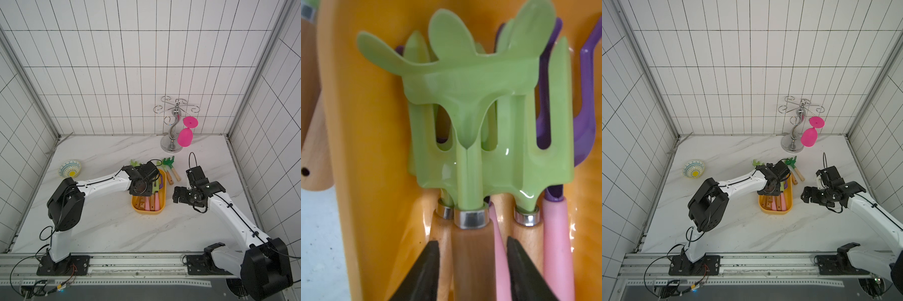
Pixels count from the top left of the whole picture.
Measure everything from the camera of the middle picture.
how far to strafe and how far to raise or lower to aim at the rake at <468, 78>
=> Right 0.0 centimetres, up 8.1 centimetres.
At what distance from the camera does the rake at <468, 78> appear?
=> Roughly 7.7 centimetres.
